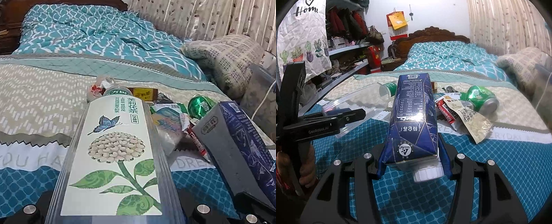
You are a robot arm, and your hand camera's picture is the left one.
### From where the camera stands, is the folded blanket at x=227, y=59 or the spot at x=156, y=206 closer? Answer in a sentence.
Comparing how far the folded blanket at x=227, y=59 and the spot at x=156, y=206 are from the camera, the nearer is the spot at x=156, y=206.

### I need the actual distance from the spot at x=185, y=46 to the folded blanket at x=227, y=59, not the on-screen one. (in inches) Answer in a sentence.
Taking depth into account, the spot at x=185, y=46 and the folded blanket at x=227, y=59 are 11.4 inches apart.

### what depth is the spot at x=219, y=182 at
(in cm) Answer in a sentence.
From the lens, the spot at x=219, y=182 is about 23.5 centimeters away.

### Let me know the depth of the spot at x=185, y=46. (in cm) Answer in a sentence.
In this image, the depth of the spot at x=185, y=46 is roughly 96.0 centimeters.

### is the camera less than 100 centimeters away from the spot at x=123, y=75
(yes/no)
yes

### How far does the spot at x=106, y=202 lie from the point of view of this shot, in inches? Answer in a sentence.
The estimated depth of the spot at x=106, y=202 from the camera is 2.3 inches.

